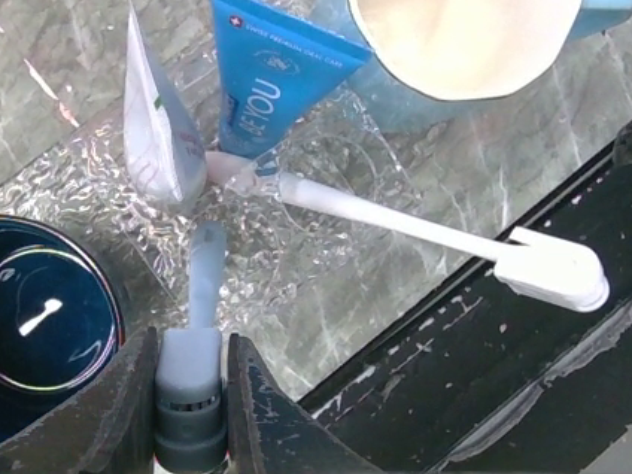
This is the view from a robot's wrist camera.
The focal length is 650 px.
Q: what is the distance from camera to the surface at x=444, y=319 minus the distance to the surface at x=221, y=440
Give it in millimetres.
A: ~224 mm
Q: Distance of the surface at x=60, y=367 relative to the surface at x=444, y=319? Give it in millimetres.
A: ~195 mm
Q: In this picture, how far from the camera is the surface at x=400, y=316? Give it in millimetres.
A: ~340 mm
